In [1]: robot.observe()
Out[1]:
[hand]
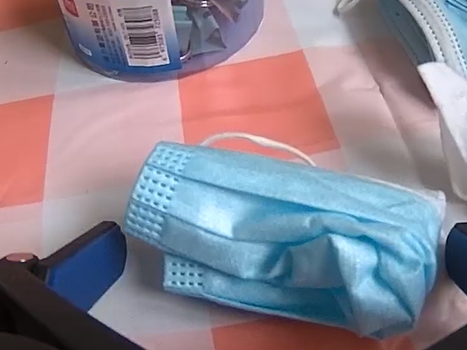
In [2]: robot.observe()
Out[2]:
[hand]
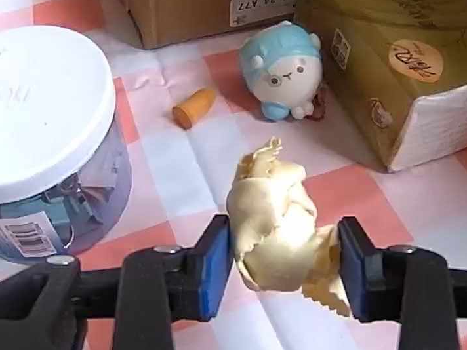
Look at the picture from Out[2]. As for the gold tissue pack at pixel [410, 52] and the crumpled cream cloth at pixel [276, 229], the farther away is the gold tissue pack.
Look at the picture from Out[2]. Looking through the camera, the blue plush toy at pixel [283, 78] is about 0.27 m away.
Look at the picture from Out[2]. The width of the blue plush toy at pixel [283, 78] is 0.04 m.
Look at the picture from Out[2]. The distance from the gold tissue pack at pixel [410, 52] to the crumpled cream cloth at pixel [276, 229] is 0.15 m.
